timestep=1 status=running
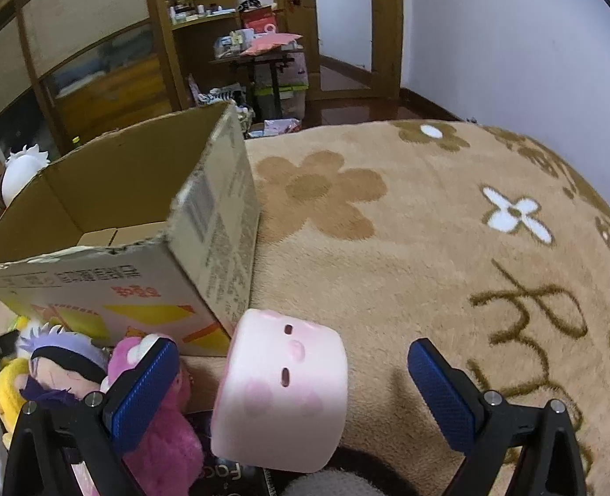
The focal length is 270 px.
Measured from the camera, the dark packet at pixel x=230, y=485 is 0.09 meters away.
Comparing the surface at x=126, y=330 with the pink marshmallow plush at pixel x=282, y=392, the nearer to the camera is the pink marshmallow plush at pixel x=282, y=392.
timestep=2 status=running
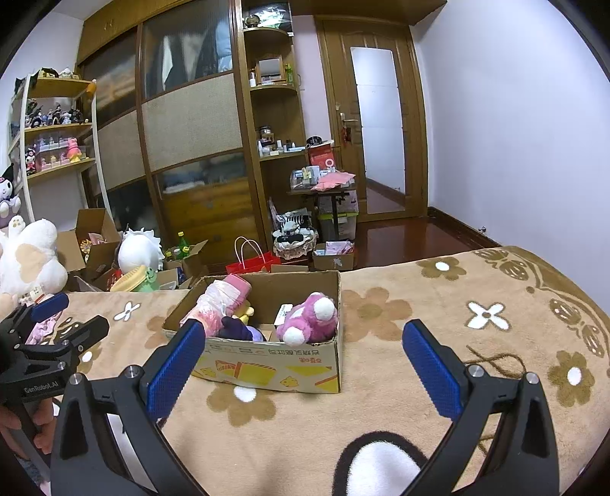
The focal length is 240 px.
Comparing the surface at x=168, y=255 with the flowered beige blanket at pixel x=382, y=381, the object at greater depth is the surface at x=168, y=255.
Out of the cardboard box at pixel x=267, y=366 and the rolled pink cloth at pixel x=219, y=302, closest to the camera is the cardboard box.
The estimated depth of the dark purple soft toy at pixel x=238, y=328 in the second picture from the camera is 0.29 meters.
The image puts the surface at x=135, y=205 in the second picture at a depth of 1.38 meters.
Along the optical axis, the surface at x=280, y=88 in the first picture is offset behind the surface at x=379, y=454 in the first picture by 1.13 meters.
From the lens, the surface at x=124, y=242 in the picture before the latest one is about 0.24 meters away.
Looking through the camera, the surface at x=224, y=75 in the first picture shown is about 1.17 meters away.
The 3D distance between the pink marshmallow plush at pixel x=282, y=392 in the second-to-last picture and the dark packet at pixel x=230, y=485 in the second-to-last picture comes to 0.07 meters.
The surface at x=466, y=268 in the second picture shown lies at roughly 0.46 meters from the camera.
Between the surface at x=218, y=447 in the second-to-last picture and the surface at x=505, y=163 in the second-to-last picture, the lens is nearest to the surface at x=218, y=447 in the second-to-last picture.
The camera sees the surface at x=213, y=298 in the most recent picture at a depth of 0.31 meters.
